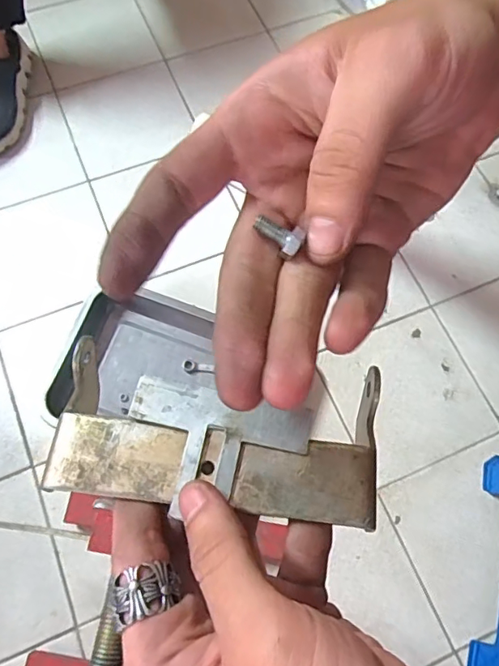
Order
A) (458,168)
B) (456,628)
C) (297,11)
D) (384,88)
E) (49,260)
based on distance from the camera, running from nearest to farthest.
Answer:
(384,88) → (458,168) → (456,628) → (49,260) → (297,11)

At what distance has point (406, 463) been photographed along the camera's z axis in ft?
2.27

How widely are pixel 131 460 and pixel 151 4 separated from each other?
1.14 metres

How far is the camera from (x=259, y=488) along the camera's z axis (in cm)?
19.0

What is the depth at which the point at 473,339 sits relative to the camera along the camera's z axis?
2.520 ft

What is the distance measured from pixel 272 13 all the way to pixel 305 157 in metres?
1.02

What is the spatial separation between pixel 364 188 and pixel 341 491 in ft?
0.35

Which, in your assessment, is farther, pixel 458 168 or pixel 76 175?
pixel 76 175

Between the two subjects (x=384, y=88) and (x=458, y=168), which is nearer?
(x=384, y=88)

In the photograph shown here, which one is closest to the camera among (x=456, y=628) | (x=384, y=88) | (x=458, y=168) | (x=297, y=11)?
(x=384, y=88)

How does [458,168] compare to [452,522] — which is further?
[452,522]

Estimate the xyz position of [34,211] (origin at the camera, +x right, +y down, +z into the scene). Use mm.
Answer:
(-343, -193, 821)

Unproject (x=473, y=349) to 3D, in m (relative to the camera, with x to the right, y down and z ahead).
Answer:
(0.332, 0.025, 0.761)

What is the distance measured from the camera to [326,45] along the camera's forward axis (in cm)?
15.6

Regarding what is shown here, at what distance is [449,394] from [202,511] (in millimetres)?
634

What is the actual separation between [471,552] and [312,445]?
22.50 inches

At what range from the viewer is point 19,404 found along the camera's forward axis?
0.72m

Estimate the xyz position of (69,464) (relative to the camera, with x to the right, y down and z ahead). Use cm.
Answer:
(-6.9, 5.0, 19.6)

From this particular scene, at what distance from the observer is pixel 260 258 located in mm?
159

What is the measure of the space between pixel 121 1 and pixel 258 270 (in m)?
1.16

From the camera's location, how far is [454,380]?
29.01 inches

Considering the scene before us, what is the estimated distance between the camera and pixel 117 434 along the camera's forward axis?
7.88 inches

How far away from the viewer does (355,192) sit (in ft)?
0.48
